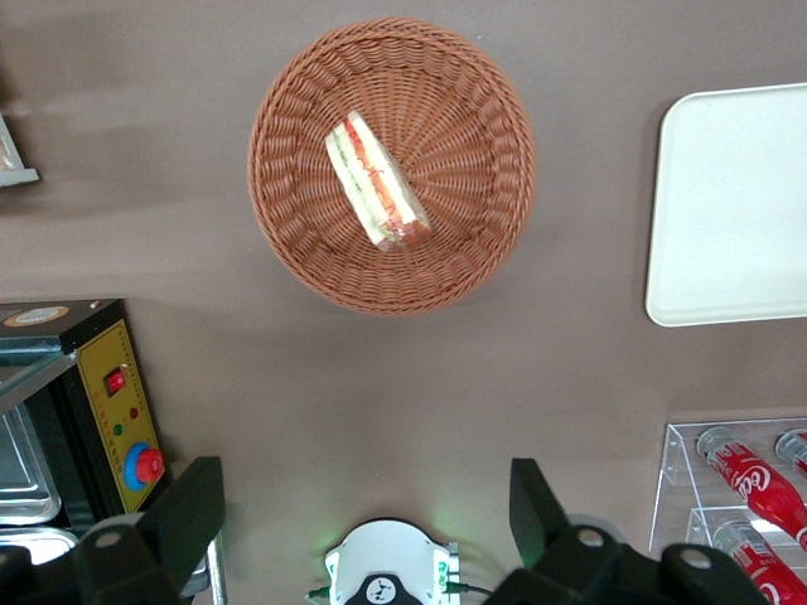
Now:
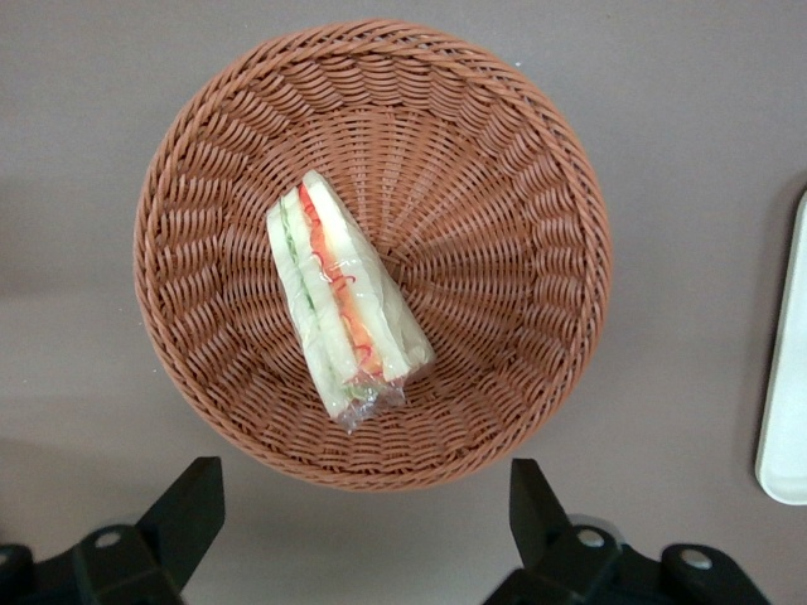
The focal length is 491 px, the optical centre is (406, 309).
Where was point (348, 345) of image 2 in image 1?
[381, 207]
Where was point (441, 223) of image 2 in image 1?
[433, 142]
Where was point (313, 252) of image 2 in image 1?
[357, 158]
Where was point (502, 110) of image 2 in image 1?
[467, 69]
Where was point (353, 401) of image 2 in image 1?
[385, 239]
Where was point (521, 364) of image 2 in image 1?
[486, 232]
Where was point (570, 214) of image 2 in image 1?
[510, 132]
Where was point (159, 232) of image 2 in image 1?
[263, 152]
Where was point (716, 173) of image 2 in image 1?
[609, 104]
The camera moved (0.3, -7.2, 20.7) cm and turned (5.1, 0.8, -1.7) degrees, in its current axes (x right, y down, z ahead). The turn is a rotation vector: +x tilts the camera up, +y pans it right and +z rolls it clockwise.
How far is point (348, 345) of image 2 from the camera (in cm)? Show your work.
Same point in image 1: (381, 207)
Lens distortion: small
Corrected for the turn = (381, 207) rotated by (-5.1, -0.8, 1.7) degrees = (377, 251)
Parallax in y = 251 − 345 = -94 px
Pixels from centre = 251 − 309 = -58 px
Depth = (focal length × move down − pixels from centre × move ahead) ÷ parallax = (491 × (-7.2) − (-58) × 20.7) ÷ (-94) = (-3535.2 − (-1200.6)) ÷ (-94) = -2334.6 ÷ (-94) = 24.8 cm
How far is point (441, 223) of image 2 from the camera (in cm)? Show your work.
Same point in image 1: (433, 142)
Lens distortion: small
Corrected for the turn = (433, 142) rotated by (-5.1, -0.8, 1.7) degrees = (430, 190)
Parallax in y = 190 − 223 = -33 px
Pixels from centre = 190 − 309 = -119 px
Depth = (focal length × move down − pixels from centre × move ahead) ÷ parallax = (491 × (-7.2) − (-119) × 20.7) ÷ (-33) = (-3535.2 − (-2463.3)) ÷ (-33) = -1071.9 ÷ (-33) = 32.5 cm
